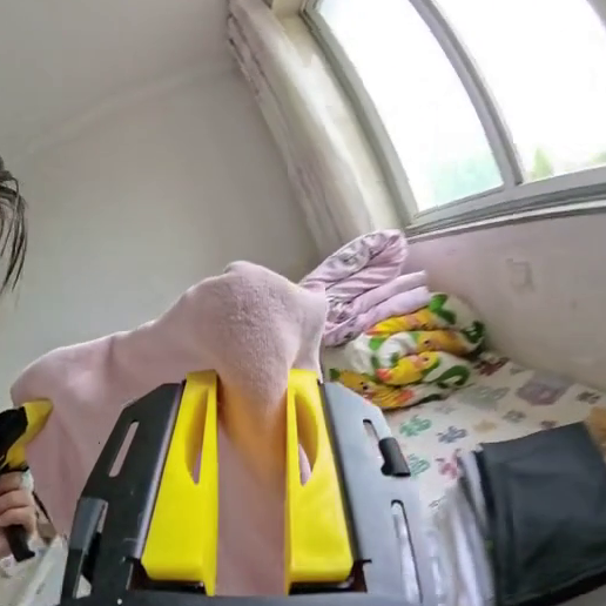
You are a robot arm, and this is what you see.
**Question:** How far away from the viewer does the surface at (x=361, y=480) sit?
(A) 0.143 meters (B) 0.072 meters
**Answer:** (B)

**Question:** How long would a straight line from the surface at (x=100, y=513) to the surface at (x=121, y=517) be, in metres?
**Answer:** 0.006 meters

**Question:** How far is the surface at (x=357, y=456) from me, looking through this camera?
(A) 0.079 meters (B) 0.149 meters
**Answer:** (A)

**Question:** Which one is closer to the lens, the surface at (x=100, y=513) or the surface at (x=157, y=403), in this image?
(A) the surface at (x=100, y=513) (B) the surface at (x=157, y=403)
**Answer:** (A)

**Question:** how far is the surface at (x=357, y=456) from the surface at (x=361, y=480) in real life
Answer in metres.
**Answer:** 0.008 meters

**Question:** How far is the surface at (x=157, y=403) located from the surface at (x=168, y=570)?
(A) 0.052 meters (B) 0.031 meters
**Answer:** (A)

